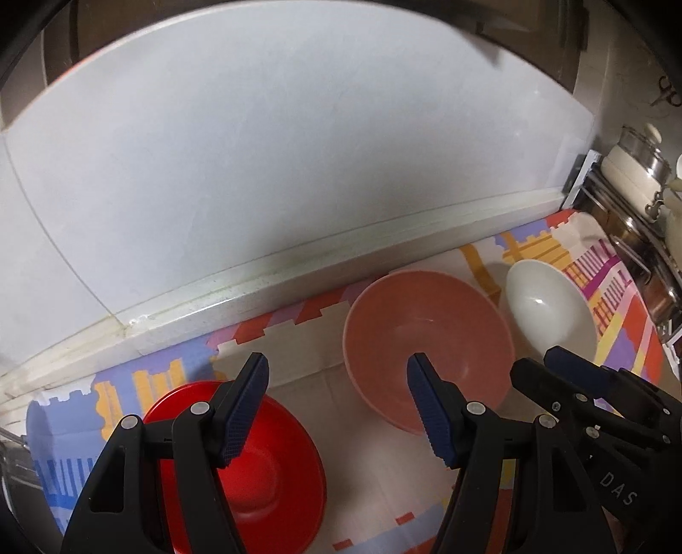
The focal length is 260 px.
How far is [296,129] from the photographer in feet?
0.442

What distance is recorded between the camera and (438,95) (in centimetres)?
14.6

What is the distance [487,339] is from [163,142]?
10.15 inches

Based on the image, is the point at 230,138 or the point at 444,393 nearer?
the point at 444,393

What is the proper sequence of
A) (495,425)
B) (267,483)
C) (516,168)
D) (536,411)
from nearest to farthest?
(495,425) < (267,483) < (536,411) < (516,168)

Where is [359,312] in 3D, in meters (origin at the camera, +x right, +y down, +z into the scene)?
(0.015, 0.016, 0.183)

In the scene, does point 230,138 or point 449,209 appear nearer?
point 230,138

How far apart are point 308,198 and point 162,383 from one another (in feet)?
0.654

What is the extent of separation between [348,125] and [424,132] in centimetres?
6.8

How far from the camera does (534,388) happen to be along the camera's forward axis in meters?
0.096

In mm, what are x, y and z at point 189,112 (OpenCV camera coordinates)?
(-78, -93, 98)

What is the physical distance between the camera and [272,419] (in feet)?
0.437

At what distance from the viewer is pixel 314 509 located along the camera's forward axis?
0.098 meters

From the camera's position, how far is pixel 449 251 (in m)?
0.277

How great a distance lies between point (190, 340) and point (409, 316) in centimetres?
19.3

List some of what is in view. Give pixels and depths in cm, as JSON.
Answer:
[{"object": "white bowl", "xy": [550, 307], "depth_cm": 22.3}]

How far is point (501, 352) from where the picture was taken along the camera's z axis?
0.167 meters

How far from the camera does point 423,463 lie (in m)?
0.159
